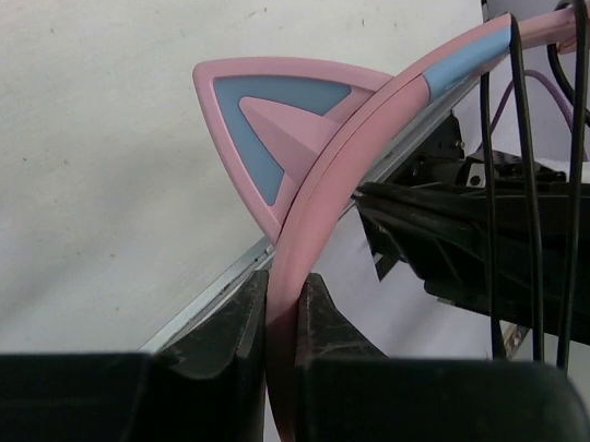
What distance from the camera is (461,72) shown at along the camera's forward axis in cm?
11.3

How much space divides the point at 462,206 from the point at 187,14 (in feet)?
0.73

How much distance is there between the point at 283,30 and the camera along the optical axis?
1.128ft

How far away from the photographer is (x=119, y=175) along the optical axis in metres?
0.28

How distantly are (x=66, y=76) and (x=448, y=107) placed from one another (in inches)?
16.68

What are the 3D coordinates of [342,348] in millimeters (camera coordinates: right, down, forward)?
(9, 24, 81)

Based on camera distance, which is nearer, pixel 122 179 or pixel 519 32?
pixel 519 32

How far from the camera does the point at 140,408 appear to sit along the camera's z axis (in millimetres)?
35

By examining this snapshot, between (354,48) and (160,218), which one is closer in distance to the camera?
(160,218)

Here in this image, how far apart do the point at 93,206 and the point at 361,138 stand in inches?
8.38

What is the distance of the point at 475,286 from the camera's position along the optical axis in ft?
0.70

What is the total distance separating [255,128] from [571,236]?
135 millimetres

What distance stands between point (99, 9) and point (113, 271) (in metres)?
0.16

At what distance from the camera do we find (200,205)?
322 millimetres

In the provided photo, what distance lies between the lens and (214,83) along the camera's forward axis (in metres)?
0.12

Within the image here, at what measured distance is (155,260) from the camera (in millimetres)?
305

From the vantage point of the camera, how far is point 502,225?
179 millimetres

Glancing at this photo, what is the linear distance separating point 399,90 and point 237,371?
0.08 metres

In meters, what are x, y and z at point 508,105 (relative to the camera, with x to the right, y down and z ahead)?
(0.318, -0.172, 0.632)

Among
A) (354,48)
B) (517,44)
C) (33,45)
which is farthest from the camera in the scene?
(354,48)

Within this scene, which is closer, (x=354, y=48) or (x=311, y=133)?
(x=311, y=133)

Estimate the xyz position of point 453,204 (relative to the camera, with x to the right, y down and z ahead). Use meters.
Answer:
(0.067, -0.007, 0.178)

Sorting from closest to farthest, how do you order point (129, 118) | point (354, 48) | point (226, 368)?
1. point (226, 368)
2. point (129, 118)
3. point (354, 48)
